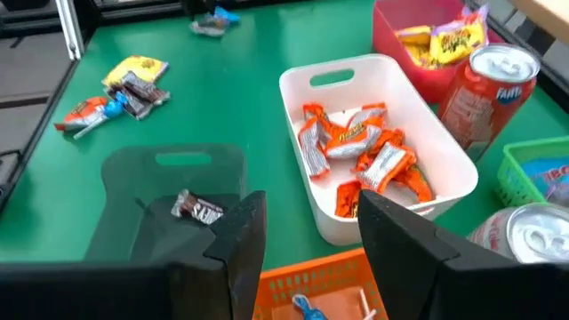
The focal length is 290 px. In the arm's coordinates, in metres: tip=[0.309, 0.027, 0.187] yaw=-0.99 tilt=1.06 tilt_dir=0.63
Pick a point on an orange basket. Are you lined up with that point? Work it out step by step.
Orange basket: pixel (329, 278)
Spot straight below the gripper: (312, 316)
Offset right in the image ~ 0.015 m
Offset up in the image ~ 0.023 m
Image right, in the arm's axes = (cos(yaw), sin(yaw)) = (cos(-0.99), sin(-0.99)) = (0.549, -0.836)
Image up, in the arm's axes = (-sin(yaw), cos(yaw)) = (0.836, 0.549)
Move = offset right * image right + offset up * image up = 0.015 * (0.549, -0.836) + 0.023 * (0.836, 0.549) = (0.027, 0.000) m
Target = tip + move = (0.309, 0.027) + (0.027, 0.000) = (0.336, 0.027) m
Length of the move = sqrt(0.027**2 + 0.000**2) = 0.027 m
Lined up (within 0.02 m)? 0.027 >= 0.02, so no
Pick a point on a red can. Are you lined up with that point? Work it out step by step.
Red can: pixel (492, 84)
Spot straight below the gripper: (312, 316)
Offset right in the image ~ 0.165 m
Offset up in the image ~ 0.153 m
Image right, in the arm's axes = (cos(yaw), sin(yaw)) = (cos(-0.99), sin(-0.99)) = (0.549, -0.836)
Image up, in the arm's axes = (-sin(yaw), cos(yaw)) = (0.836, 0.549)
Move = offset right * image right + offset up * image up = 0.165 * (0.549, -0.836) + 0.153 * (0.836, 0.549) = (0.218, -0.054) m
Target = tip + move = (0.309, 0.027) + (0.218, -0.054) = (0.527, -0.027) m
Length of the move = sqrt(0.218**2 + (-0.054)**2) = 0.225 m
Lined up (within 0.02 m)? 0.225 >= 0.02, so no
